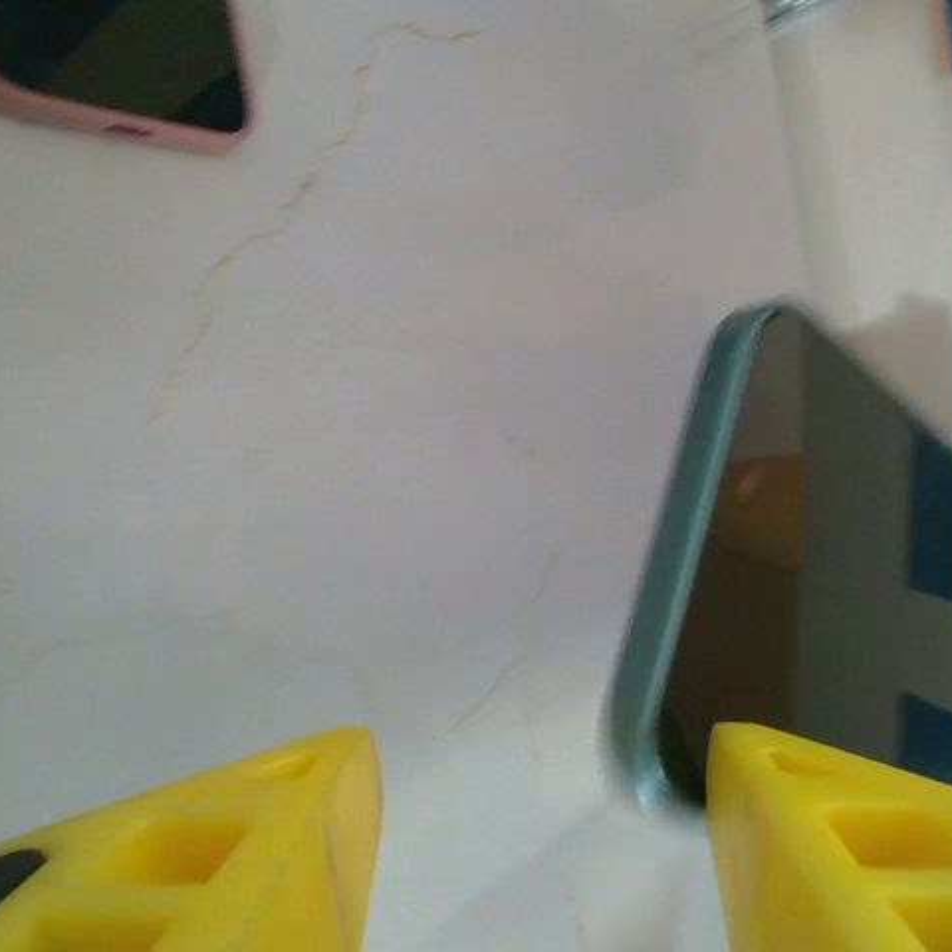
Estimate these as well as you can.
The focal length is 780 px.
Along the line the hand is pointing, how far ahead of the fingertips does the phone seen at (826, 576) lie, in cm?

2.5cm

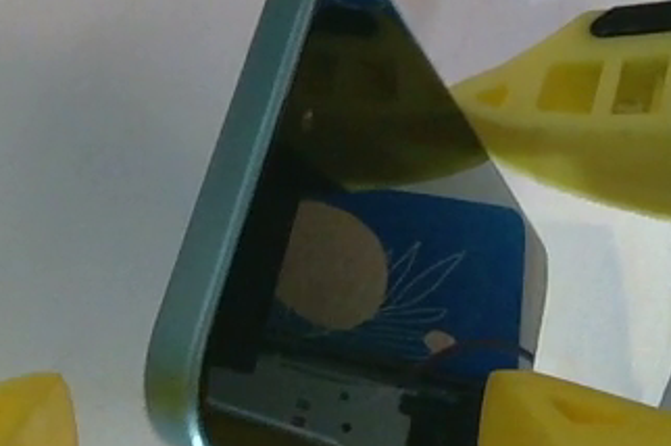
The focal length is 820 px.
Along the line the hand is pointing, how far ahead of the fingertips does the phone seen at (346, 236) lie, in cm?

4.1cm

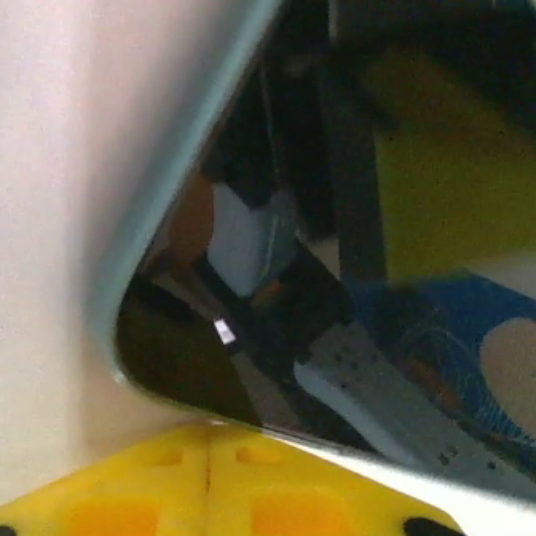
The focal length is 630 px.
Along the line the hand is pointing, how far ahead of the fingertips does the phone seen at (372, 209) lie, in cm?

0.9cm

